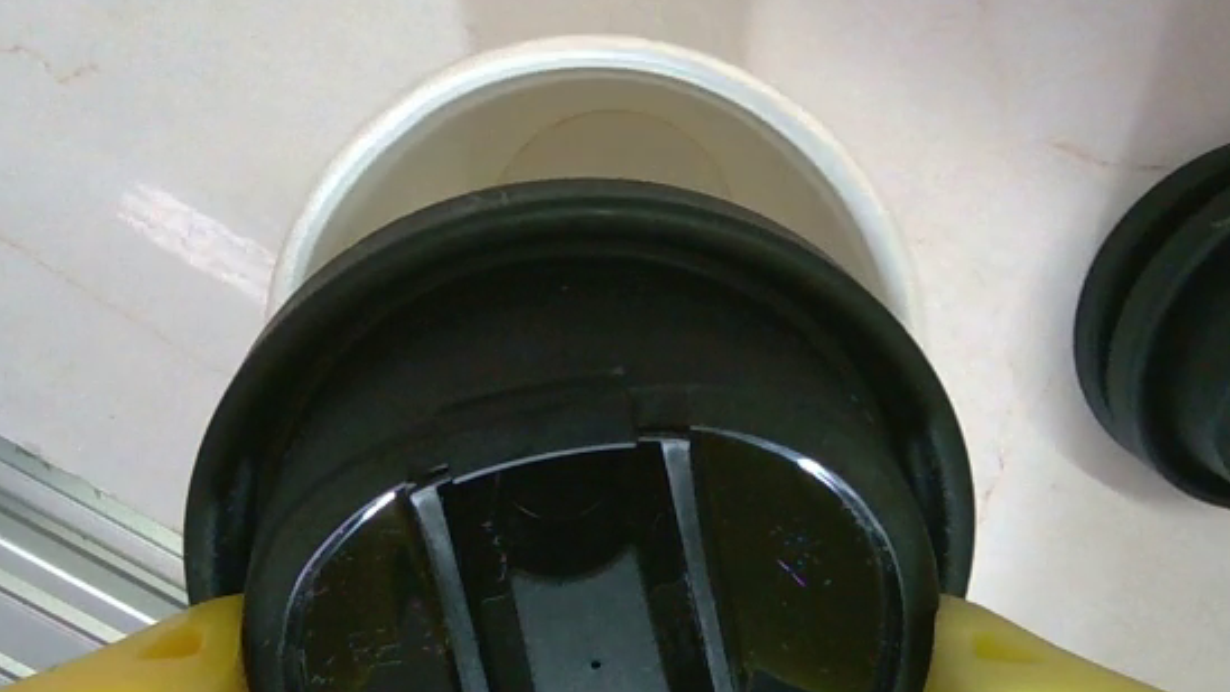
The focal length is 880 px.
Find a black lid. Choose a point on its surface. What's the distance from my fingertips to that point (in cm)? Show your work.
Where the fingertips would meet: at (590, 659), depth ≈ 9.4 cm
Black lid: at (1188, 321), depth ≈ 18.9 cm
Forward = object depth - fingertip depth = 18.9 - 9.4 = 9.5 cm
Right of the fingertips ≈ 13.1 cm
Down from the fingertips ≈ -3.9 cm
Total distance = √(forward² + right² + down²) = √(9.5² + 13.1² + (-3.9)²) = 16.6 cm
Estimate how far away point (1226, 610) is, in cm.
24.1
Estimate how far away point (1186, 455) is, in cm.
20.2
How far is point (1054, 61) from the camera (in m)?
0.201
